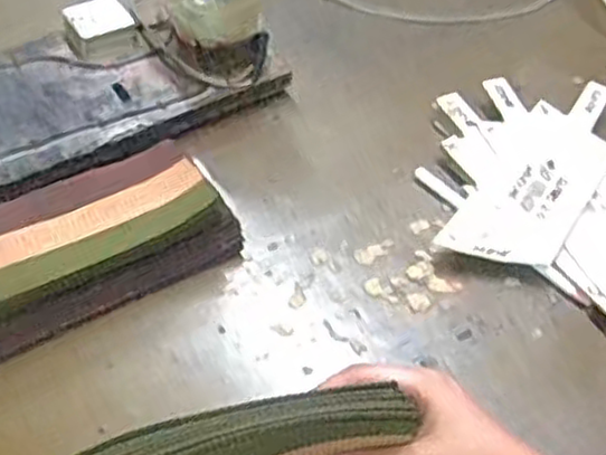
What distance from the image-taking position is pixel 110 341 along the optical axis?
0.51 m

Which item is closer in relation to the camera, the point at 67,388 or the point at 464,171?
the point at 67,388

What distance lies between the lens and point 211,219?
1.804 feet

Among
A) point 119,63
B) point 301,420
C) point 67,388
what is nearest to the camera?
point 301,420

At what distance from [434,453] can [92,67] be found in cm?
43.4

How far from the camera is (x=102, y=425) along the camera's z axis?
472 mm

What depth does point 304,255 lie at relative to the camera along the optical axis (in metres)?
0.57

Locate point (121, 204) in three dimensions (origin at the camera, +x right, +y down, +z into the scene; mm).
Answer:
(-121, -15, 529)

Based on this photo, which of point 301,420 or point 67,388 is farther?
point 67,388

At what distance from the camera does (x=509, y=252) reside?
559mm

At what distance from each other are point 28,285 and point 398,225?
10.48 inches

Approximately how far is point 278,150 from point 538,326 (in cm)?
25.0

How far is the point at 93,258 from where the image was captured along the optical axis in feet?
1.72

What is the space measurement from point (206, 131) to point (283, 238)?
12.8 cm

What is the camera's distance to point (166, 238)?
0.54 meters

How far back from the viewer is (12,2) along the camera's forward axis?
0.83 m

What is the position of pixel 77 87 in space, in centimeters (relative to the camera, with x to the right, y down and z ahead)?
(-18.2, -11.2, 64.6)

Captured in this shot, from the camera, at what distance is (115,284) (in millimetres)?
528

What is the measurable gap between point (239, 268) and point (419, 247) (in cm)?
13.4

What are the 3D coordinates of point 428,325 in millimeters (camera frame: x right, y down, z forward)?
(86, 68, 529)

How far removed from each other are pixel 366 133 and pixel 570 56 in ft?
0.80

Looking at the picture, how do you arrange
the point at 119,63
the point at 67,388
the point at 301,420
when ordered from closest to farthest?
the point at 301,420 → the point at 67,388 → the point at 119,63

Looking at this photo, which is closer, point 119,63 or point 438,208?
point 438,208
